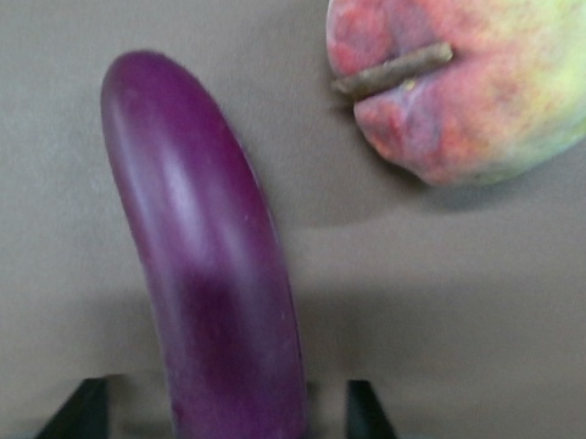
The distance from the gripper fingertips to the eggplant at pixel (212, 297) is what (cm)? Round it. 6 cm
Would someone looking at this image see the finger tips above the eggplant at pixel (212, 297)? no
